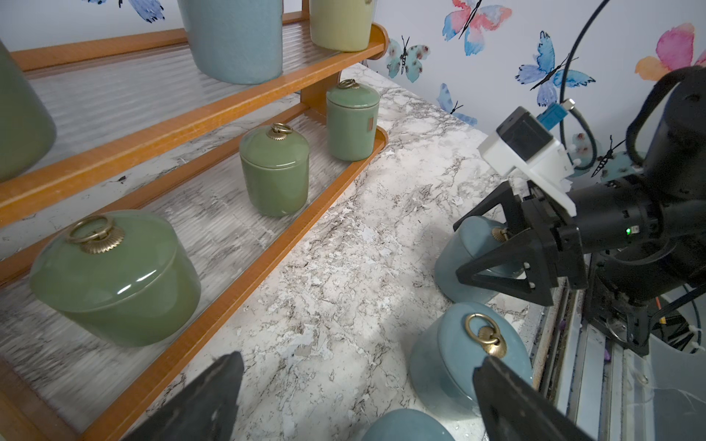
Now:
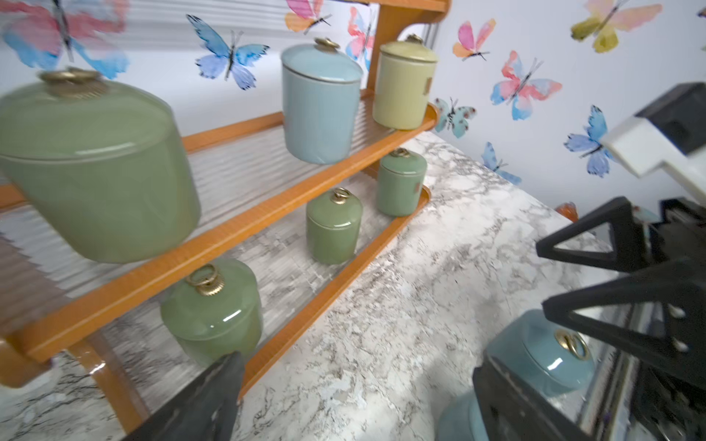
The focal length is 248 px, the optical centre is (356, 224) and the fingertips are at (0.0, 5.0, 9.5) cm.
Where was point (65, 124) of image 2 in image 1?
out of view
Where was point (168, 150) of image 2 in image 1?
out of view
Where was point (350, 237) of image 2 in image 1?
[300, 184]
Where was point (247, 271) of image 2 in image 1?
[161, 224]
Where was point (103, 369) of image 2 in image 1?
out of view
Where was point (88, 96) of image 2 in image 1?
out of view
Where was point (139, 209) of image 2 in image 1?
out of view
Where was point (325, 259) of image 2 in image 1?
[273, 211]
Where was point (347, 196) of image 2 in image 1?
[288, 131]
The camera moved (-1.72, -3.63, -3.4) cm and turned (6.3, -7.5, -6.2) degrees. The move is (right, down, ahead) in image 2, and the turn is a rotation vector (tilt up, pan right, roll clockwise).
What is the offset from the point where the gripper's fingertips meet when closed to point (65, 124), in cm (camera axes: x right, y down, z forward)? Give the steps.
Match in image 1: out of view, so can't triangulate
Estimated depth ≈ 11.2 cm
Right of the camera ≈ -13.2 cm
Down from the camera ≈ -4.3 cm
Offset = (right, down, depth) − fingertips = (-13.2, -4.3, 11.2) − (0.0, 5.0, 9.5) = (-13.2, -9.3, 1.7) cm
Would closing now pinch that exact spot? no
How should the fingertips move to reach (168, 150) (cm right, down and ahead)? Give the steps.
Match in image 1: out of view, so can't triangulate
Estimated depth ≈ 13.8 cm
Right of the camera ≈ -10.5 cm
Down from the camera ≈ -3.9 cm
Offset = (right, down, depth) − fingertips = (-10.5, -3.9, 13.8) − (0.0, 5.0, 9.5) = (-10.5, -8.9, 4.3) cm
Would closing now pinch that exact spot? no
